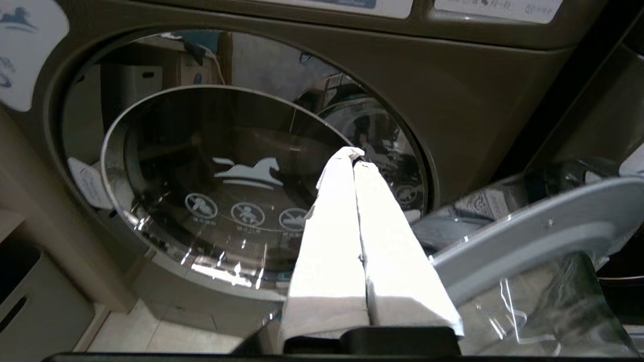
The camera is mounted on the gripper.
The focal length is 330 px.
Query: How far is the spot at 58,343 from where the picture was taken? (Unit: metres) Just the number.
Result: 0.803
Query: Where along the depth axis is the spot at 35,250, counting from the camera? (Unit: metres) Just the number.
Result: 0.671
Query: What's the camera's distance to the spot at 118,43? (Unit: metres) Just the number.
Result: 0.327
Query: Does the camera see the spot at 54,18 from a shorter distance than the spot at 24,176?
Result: Yes.
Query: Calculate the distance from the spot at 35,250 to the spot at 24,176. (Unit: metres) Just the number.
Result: 0.271
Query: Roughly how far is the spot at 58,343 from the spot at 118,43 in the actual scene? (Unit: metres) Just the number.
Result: 0.839
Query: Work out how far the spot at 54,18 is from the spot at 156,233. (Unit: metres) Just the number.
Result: 0.346
